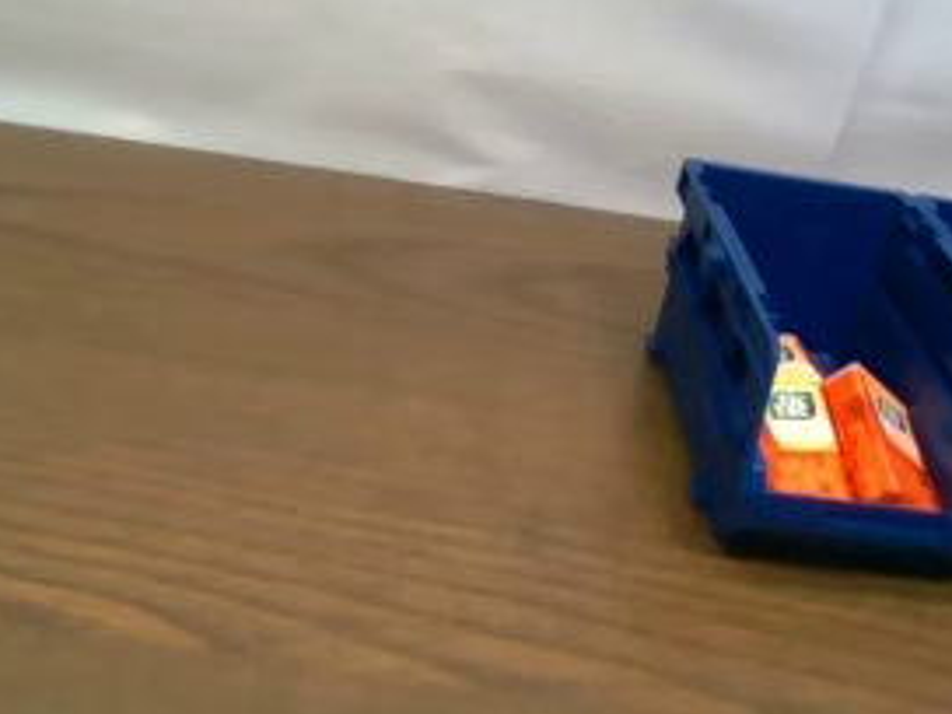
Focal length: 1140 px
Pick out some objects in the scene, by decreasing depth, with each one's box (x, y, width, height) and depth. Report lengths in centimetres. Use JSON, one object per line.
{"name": "orange box", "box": [760, 336, 94, 164], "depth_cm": 39.7}
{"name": "orange box", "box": [822, 364, 116, 147], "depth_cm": 38.9}

